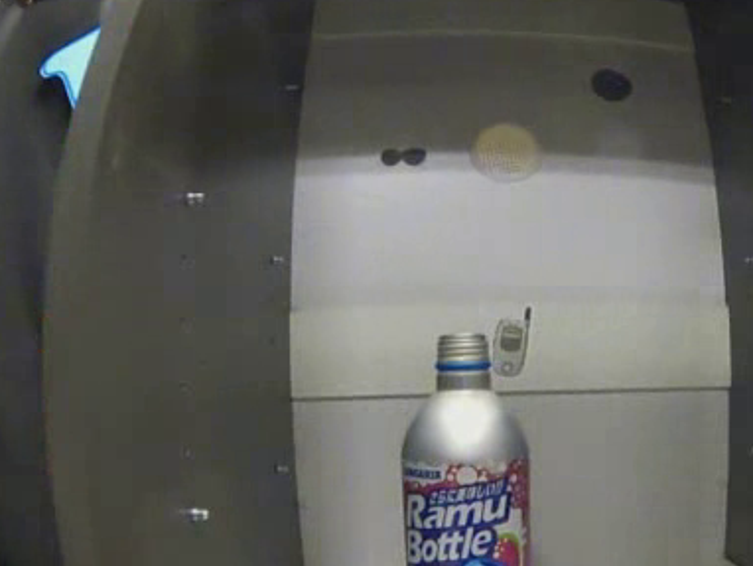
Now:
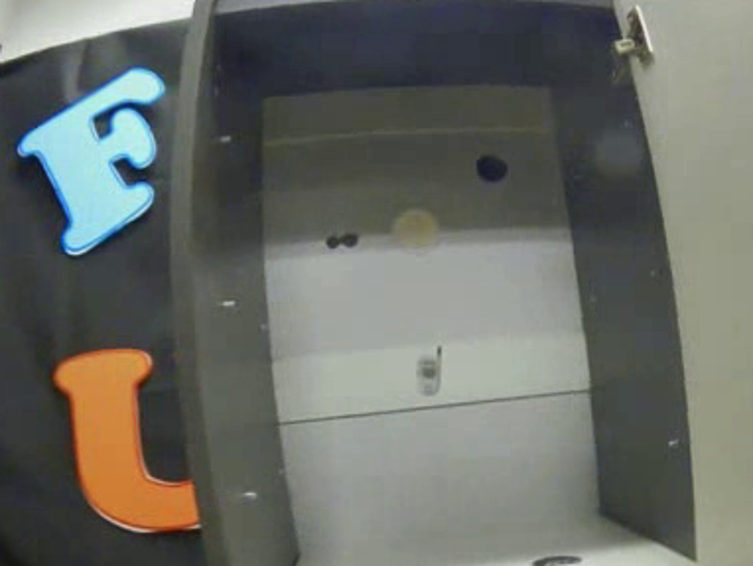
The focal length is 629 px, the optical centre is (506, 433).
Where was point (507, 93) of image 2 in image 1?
[631, 3]
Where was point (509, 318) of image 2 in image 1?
[626, 279]
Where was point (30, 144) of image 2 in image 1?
[54, 65]
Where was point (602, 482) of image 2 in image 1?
[738, 528]
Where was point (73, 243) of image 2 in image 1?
hidden
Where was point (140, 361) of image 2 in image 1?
hidden
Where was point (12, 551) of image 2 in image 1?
out of view
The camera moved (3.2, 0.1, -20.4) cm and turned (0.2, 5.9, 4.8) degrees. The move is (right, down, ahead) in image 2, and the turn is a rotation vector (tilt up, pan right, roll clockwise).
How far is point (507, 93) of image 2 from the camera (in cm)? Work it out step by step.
Match in image 1: (631, 3)
Lens distortion: too large to triangulate
Depth by eye ≈ 69.0 cm
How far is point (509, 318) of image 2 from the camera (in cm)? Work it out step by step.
Match in image 1: (626, 279)
Lens distortion: too large to triangulate
Depth by eye ≈ 70.1 cm
